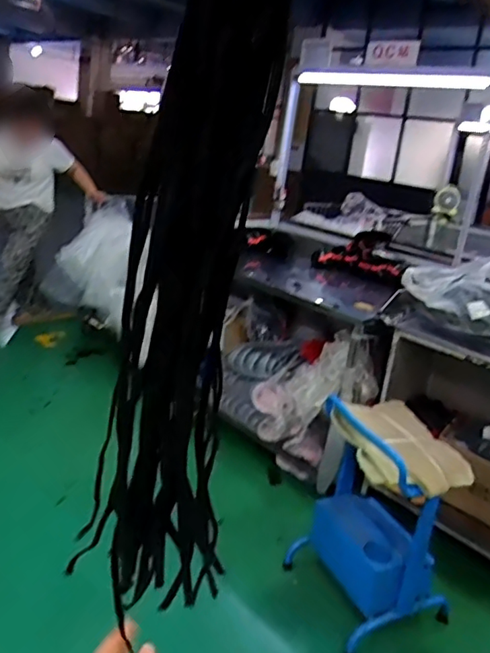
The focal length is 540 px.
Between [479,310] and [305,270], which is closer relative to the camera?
[479,310]

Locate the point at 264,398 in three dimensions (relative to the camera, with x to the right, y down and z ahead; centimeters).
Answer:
(9.2, 32.0, 251.9)

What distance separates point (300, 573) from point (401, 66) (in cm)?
195.7

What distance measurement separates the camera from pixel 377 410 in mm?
1791

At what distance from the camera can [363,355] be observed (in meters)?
2.148

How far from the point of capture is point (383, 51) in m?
2.161

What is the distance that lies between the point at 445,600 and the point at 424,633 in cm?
11.7

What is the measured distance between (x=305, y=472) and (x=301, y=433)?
0.161 metres

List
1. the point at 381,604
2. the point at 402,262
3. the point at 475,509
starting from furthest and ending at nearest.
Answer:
1. the point at 402,262
2. the point at 475,509
3. the point at 381,604

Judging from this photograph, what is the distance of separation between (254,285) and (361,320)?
0.653m

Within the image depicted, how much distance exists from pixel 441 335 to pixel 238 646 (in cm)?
123.9

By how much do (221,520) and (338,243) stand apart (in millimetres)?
1383

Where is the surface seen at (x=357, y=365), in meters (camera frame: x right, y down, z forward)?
(0.448, 0.150, 2.155)

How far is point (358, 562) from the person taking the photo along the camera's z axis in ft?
5.498

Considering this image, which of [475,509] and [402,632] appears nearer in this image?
[402,632]

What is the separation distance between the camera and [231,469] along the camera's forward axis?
2294mm

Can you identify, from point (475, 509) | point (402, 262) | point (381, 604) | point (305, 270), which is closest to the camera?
point (381, 604)

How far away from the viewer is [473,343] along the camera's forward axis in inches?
80.02

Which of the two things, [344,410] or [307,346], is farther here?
[307,346]

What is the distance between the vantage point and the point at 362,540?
1.744 metres

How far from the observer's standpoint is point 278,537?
218.7 centimetres

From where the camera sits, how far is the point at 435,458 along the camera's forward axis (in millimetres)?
1640

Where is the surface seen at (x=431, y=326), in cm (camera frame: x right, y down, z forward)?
(73.0, -0.5, 209.3)
